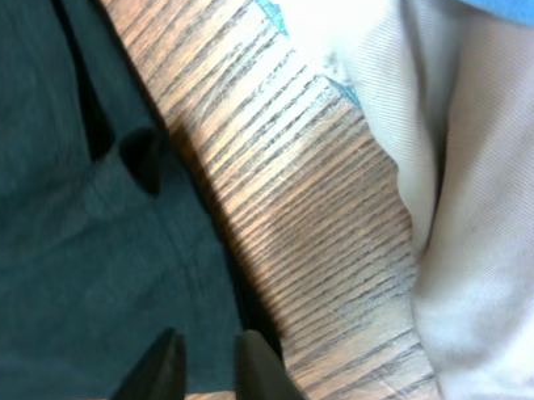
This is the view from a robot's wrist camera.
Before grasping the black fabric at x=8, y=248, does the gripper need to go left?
yes
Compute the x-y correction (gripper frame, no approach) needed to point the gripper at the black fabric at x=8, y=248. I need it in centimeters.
8.3 to the left / 2.2 down
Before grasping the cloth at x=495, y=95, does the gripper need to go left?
no
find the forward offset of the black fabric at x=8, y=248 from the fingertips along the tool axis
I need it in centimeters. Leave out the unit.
7.9
